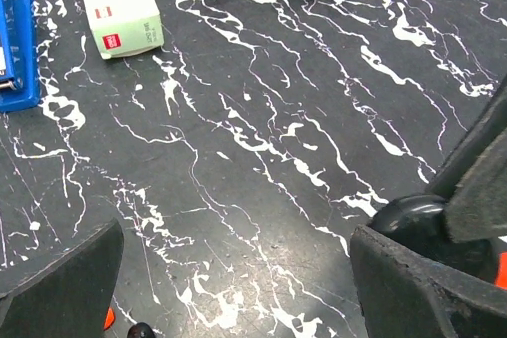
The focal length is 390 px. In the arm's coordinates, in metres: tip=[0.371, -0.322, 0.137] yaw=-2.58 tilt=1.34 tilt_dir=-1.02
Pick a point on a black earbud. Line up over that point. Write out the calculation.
Black earbud: pixel (140, 337)
Where the gripper would land: (224, 298)
Offset right in the picture ≈ -0.051 m
Offset up in the picture ≈ -0.026 m
Picture right, in the arm's axes = (cos(yaw), sin(yaw)) = (cos(-2.58), sin(-2.58)) = (-0.846, -0.533)
Picture up, in the arm's axes = (-sin(yaw), cos(yaw)) = (0.533, -0.846)
Move = offset right · picture right + offset up · picture up = -0.051 · (-0.846, -0.533) + (-0.026) · (0.533, -0.846) = (0.029, 0.049) m
Target = tip + move = (0.371, -0.322) + (0.029, 0.049) = (0.400, -0.273) m
Distance to move = √(0.029² + 0.049²) = 0.057 m
Lined up already (within 0.02 m)? 0.057 ≥ 0.02, so no
